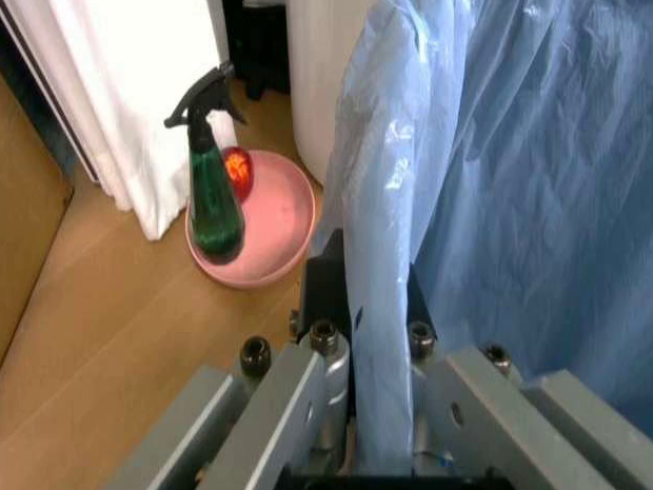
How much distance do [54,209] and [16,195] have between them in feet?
0.227

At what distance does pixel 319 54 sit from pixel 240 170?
178mm

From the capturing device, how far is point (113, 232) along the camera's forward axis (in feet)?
1.846

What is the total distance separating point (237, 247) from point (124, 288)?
176 mm

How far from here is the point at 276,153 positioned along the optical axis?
2.155 ft

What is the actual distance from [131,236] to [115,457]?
25.9cm

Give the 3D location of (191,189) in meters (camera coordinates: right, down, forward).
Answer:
(-0.186, -0.058, 0.469)

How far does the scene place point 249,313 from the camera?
0.512m

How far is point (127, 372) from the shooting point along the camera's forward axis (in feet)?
1.524

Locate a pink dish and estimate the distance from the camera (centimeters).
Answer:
(274,220), 58.4 centimeters

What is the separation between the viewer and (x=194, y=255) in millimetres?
521

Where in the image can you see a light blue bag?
(515, 184)

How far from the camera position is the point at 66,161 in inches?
24.13

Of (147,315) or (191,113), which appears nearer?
(191,113)

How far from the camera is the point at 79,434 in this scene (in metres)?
0.429

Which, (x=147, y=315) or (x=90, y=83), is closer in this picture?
(x=90, y=83)

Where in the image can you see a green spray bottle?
(213, 206)

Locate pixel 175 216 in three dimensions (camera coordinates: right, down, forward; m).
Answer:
(-0.250, -0.035, 0.564)

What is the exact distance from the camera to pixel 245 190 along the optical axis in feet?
1.853

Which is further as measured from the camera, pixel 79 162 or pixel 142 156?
pixel 79 162
